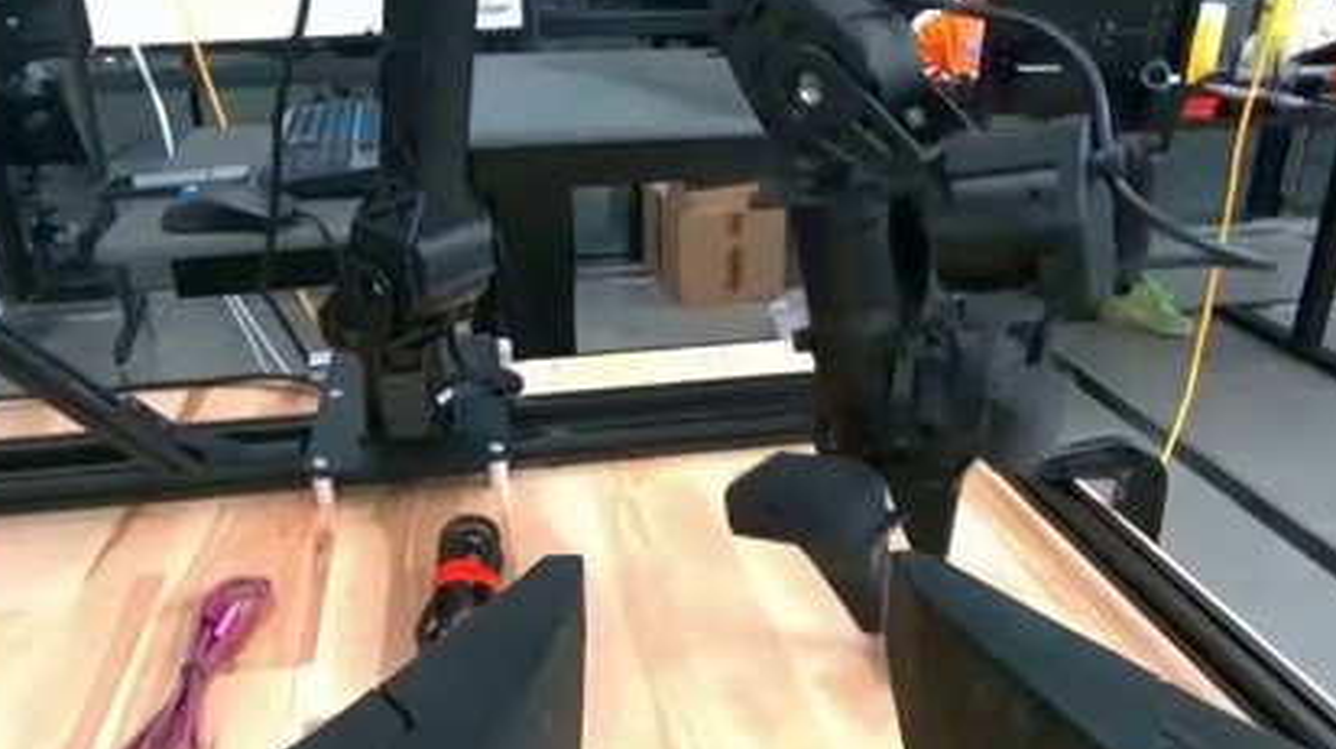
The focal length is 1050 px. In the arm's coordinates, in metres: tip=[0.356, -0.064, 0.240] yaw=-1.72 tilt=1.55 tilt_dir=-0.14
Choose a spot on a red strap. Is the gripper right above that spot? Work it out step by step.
Red strap: pixel (468, 572)
Going straight down, the gripper lands: below the picture
Gap right in the picture ≈ -0.102 m
Gap up in the picture ≈ 0.354 m
Picture right, in the arm's axes = (cos(yaw), sin(yaw)) = (cos(-1.72), sin(-1.72)) = (-0.149, -0.989)
Picture up, in the arm's axes = (-sin(yaw), cos(yaw)) = (0.989, -0.149)
Move = gap right × picture right + gap up × picture up = -0.102 × (-0.149, -0.989) + 0.354 × (0.989, -0.149) = (0.365, 0.048) m
Target = tip + move = (0.356, -0.064) + (0.365, 0.048) = (0.721, -0.016) m
Length of the move = √(0.365² + 0.048²) = 0.368 m
Lined up (within 0.02 m)? 0.368 ≥ 0.02, so no
